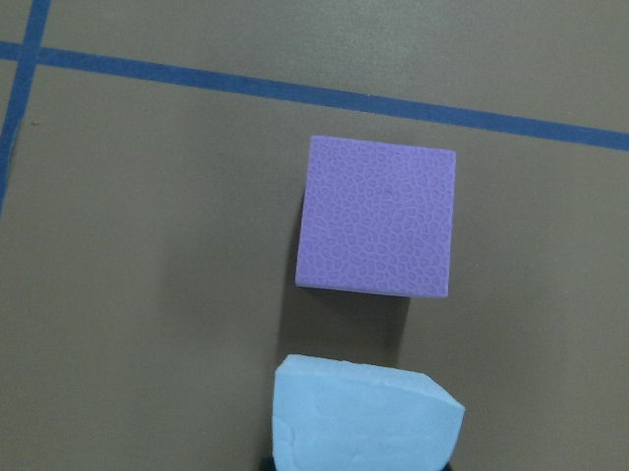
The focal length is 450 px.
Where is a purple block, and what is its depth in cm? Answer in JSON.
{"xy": [376, 218], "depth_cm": 18.4}
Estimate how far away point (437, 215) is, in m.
0.185
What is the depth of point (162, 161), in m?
0.245
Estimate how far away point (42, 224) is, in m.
0.239
